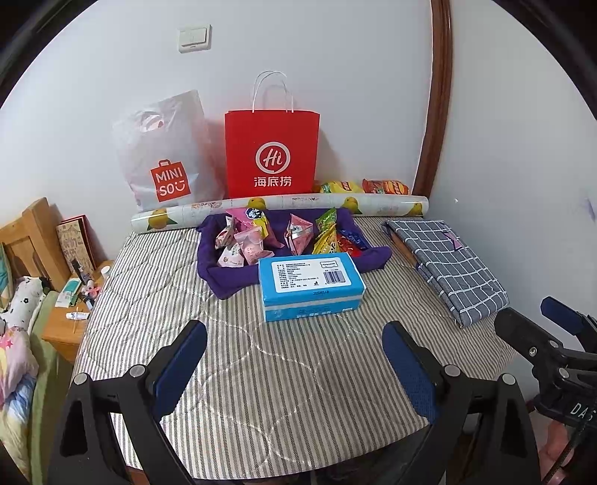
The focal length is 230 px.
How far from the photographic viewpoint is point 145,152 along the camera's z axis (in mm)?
406

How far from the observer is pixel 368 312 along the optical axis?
14.73 inches

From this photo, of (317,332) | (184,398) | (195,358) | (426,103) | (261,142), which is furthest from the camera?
(426,103)

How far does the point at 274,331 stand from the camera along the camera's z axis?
0.334 meters

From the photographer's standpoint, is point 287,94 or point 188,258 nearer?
point 188,258

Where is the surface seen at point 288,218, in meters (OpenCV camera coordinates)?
(-0.014, -0.101, 0.561)

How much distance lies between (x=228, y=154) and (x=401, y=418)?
2.011 ft

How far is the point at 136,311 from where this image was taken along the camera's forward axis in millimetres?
329

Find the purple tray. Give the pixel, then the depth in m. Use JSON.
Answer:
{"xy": [220, 280], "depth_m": 0.372}

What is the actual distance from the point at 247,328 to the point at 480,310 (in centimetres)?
44.7

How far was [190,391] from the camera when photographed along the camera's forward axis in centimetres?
24.2

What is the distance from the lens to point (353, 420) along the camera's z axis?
0.229 m

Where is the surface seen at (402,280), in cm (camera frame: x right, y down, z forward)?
(22.5, 4.5, 44.0)

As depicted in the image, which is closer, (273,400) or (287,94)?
(273,400)

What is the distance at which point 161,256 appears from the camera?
1.479 ft

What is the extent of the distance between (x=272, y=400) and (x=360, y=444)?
126 millimetres

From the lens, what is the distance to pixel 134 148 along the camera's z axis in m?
0.394

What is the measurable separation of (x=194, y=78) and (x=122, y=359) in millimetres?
666
